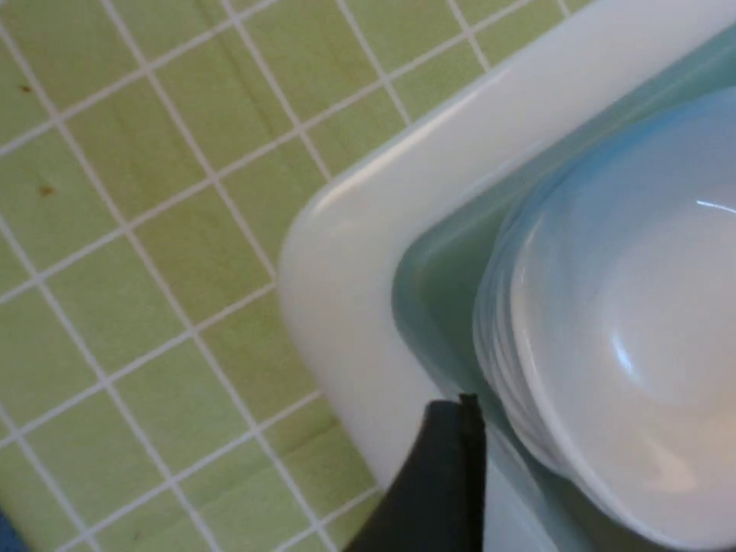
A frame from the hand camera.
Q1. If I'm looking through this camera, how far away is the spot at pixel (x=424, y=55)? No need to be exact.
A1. 0.28 meters

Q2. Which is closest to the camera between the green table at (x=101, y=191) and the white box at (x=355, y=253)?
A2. the white box

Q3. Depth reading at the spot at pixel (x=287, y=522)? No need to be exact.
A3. 0.29 meters

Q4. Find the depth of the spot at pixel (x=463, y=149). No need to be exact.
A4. 0.14 meters

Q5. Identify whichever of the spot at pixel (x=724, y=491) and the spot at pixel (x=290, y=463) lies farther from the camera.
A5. the spot at pixel (x=290, y=463)

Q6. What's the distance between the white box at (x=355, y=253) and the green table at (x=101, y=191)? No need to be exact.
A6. 0.17 meters

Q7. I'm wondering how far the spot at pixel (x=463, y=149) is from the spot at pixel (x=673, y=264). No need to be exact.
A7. 0.11 meters

